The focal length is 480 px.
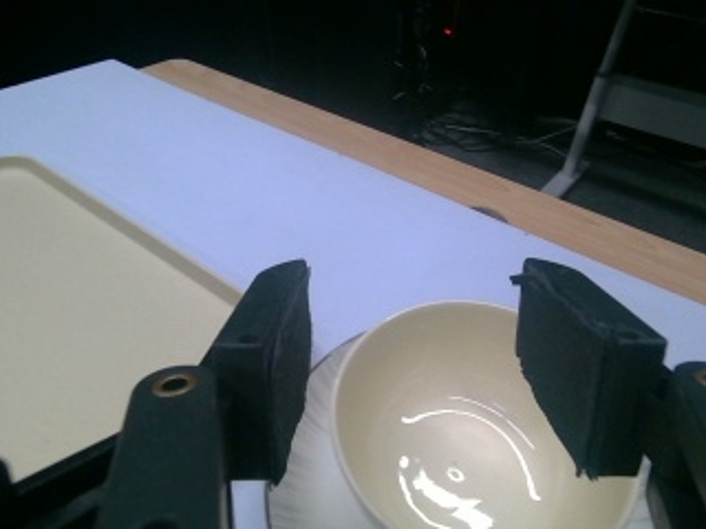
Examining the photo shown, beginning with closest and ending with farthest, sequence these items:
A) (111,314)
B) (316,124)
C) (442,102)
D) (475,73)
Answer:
(111,314) < (316,124) < (475,73) < (442,102)

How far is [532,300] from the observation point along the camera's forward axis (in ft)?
0.281

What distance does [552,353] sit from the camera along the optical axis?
80 millimetres

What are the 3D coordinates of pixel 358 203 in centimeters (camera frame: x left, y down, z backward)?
(-0.5, -5.3, -42.1)

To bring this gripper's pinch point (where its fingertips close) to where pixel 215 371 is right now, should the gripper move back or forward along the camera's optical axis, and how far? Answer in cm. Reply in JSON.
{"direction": "back", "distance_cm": 4.7}

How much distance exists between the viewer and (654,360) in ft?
0.210

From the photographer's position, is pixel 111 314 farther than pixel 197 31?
No

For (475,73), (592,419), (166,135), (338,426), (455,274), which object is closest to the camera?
(592,419)

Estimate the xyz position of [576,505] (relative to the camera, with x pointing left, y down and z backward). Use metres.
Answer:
(-0.099, 0.107, -0.207)

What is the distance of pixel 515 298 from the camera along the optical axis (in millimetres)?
340

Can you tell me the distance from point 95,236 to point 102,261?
1.27 inches

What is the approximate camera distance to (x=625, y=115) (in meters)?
1.505

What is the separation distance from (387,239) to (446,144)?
5.412 ft

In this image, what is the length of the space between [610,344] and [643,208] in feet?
5.853

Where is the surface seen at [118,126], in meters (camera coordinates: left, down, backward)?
(0.249, -0.147, -0.518)

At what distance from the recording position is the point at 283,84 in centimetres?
170.3

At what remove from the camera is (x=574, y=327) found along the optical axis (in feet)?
0.236

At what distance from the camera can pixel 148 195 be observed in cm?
42.6

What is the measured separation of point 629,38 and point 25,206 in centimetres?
165.3

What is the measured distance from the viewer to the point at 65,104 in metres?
0.553

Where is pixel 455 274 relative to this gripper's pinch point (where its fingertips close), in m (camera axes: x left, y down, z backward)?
(-0.064, 0.001, -0.245)

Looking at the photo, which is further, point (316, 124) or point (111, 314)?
point (316, 124)

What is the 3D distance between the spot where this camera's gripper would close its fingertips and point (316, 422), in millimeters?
156

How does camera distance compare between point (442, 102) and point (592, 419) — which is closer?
point (592, 419)

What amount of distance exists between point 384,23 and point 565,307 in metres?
1.687

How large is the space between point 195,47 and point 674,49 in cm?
138.2

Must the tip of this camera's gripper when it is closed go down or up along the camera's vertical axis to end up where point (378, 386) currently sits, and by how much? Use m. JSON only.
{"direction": "down", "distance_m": 0.052}
